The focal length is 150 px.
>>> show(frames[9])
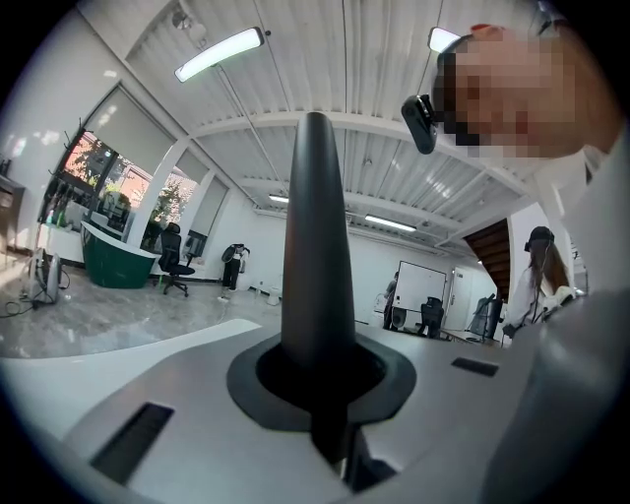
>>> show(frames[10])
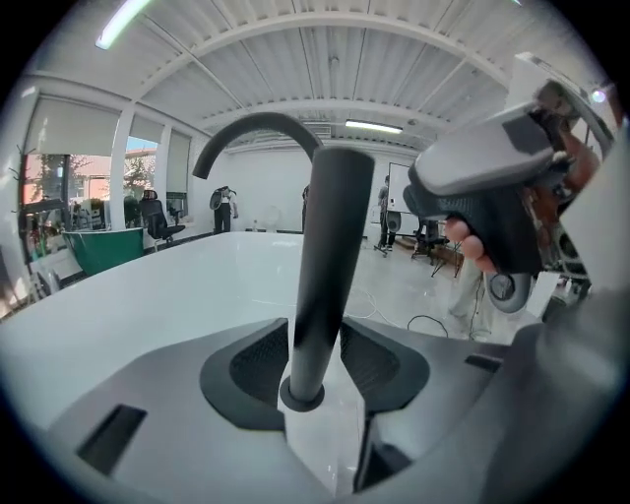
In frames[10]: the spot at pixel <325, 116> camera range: 2.71 meters
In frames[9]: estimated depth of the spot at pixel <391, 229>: 4.20 meters
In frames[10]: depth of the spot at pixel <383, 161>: 3.66 meters
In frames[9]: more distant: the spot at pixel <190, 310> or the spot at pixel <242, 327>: the spot at pixel <190, 310>
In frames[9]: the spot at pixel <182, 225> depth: 2.55 meters
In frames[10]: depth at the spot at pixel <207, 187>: 3.36 meters
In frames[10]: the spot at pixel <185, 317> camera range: 0.51 meters
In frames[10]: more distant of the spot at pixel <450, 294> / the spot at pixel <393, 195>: the spot at pixel <393, 195>
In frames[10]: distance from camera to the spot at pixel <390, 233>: 2.90 meters
